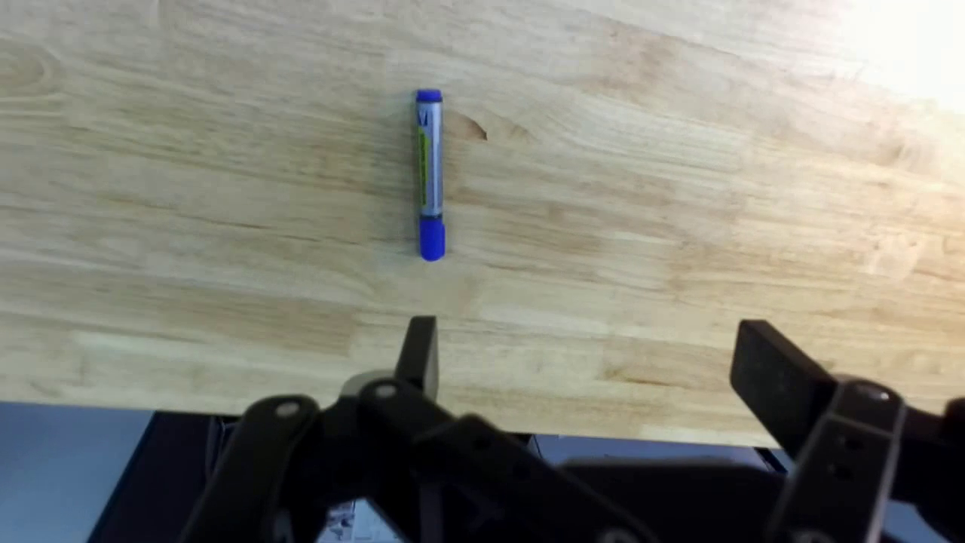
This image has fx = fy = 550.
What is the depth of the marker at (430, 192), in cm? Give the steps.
Actual size: about 12.8 cm
Endpoints: (428, 89), (432, 260)
Size in the image = sqrt((432 - 428)^2 + (260 - 89)^2) = 171 px
Depth = focal length * actual size / size in the image = 550 * 12.8 / 171 = 41.2 cm
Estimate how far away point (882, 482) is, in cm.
8.4
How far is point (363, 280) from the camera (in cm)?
45.0
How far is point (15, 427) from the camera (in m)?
1.226
